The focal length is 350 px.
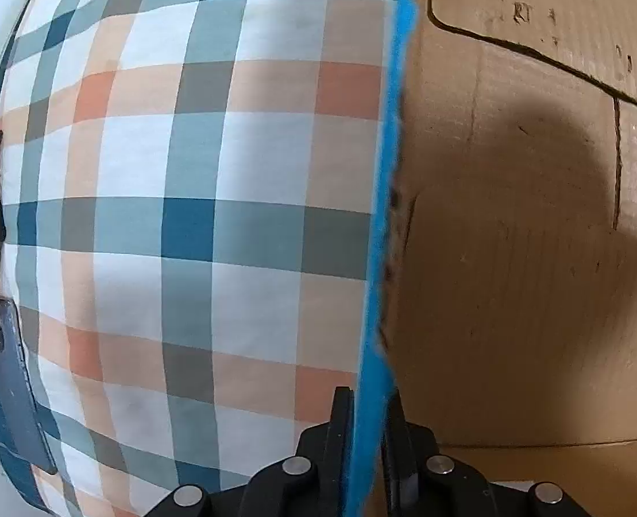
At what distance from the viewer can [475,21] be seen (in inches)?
5.43

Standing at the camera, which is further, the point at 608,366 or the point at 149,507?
the point at 149,507

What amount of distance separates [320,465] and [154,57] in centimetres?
20.3

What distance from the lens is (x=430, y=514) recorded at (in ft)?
0.191

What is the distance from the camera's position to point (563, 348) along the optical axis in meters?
0.142

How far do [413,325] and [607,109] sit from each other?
0.161m

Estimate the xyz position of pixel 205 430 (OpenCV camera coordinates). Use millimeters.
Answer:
(-63, 89, 167)

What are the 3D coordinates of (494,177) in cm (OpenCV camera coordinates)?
(7.8, -3.9, 14.4)

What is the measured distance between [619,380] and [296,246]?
192mm

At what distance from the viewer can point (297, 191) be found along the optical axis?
6.09 inches

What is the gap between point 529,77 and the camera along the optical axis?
0.138m

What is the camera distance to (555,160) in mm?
139

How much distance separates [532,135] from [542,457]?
6.61 inches

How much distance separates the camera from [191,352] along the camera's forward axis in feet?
0.542

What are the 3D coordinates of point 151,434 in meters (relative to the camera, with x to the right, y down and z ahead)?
(-0.101, 0.098, 0.172)

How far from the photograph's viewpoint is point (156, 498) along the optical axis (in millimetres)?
176

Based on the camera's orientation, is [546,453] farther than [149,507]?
No

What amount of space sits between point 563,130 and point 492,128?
0.041 metres

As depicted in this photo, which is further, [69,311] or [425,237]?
[69,311]

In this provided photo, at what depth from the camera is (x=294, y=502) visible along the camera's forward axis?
6.5 cm

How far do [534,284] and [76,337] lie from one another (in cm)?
25.1
